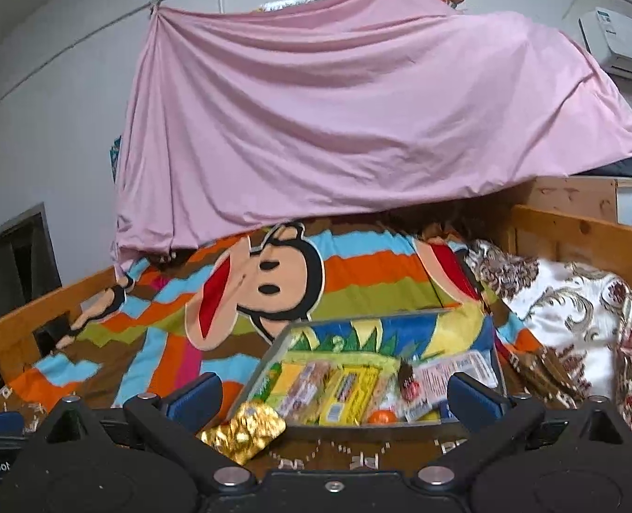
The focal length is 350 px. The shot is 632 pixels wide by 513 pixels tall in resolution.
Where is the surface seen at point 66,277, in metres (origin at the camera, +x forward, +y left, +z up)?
(1.344, 1.186, -0.063)

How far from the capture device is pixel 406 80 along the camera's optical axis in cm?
77.6

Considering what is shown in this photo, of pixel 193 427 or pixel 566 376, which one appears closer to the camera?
pixel 193 427

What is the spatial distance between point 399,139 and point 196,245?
63.4 centimetres

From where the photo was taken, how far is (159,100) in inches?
42.03

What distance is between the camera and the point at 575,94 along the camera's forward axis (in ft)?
2.018

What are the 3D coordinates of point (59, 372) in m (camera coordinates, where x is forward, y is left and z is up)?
(0.508, 0.500, -0.206)

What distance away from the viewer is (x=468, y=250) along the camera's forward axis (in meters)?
0.746

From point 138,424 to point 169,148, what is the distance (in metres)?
1.178

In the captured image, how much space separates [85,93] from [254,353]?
4.684ft

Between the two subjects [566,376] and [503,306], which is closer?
[566,376]

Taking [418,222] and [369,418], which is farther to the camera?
[418,222]

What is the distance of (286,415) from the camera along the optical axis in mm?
413

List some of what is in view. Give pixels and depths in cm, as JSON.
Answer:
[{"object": "floral quilt", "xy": [610, 343], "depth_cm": 30.7}, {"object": "gold packet", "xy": [244, 429], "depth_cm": 38.5}, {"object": "tray", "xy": [279, 348], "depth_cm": 60.8}]

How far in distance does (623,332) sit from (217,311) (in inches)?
27.41

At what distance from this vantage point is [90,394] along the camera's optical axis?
0.437 m

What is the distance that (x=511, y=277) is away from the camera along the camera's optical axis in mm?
600

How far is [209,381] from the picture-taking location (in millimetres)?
111
